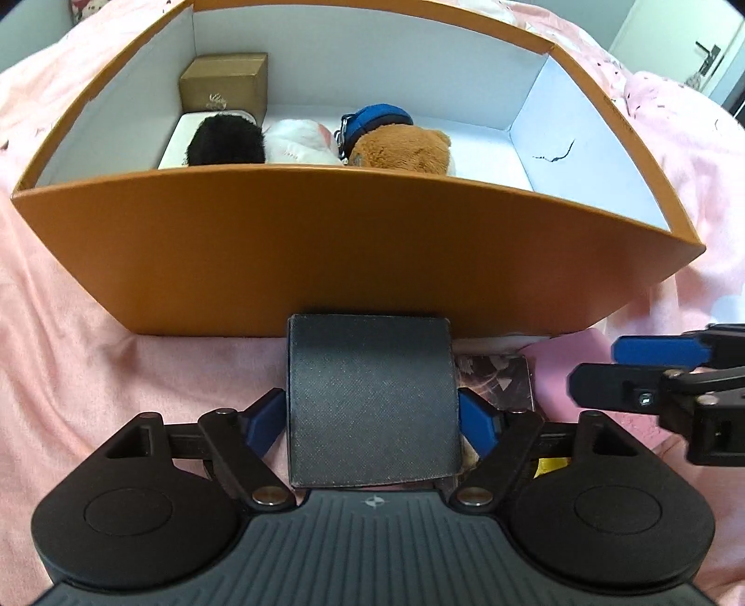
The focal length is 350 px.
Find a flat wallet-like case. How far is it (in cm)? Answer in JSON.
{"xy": [369, 397], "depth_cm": 12.7}
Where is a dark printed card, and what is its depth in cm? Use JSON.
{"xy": [499, 380], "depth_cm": 17.8}
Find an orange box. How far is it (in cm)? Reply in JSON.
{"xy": [325, 252], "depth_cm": 10.3}
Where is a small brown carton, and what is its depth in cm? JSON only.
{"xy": [225, 85], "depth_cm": 18.2}
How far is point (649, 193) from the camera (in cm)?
14.8
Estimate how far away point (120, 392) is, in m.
0.12
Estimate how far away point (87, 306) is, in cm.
13.5
